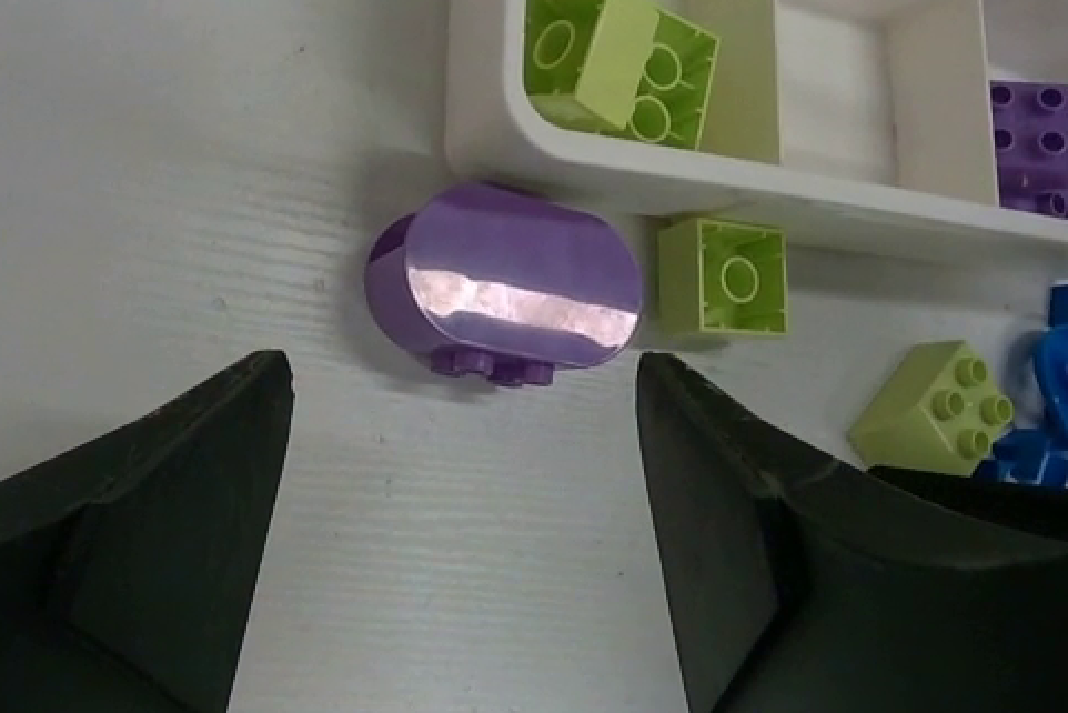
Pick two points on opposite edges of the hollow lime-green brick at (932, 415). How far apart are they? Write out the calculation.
True size ≈ 3.7 cm
Opposite edges: (889, 382), (986, 456)
Size in the image = √((986 − 889)² + (456 − 382)²) = 122 px
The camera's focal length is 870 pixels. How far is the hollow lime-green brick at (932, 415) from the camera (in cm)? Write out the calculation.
Depth = focal length × true size / size in the image = 870 × 3.7 / 122 = 26.4 cm
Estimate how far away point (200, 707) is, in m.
0.107
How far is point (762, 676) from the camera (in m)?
0.084
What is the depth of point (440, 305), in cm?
19.3
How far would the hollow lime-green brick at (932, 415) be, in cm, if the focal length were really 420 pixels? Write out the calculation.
Depth = focal length × true size / size in the image = 420 × 3.7 / 122 = 12.7 cm
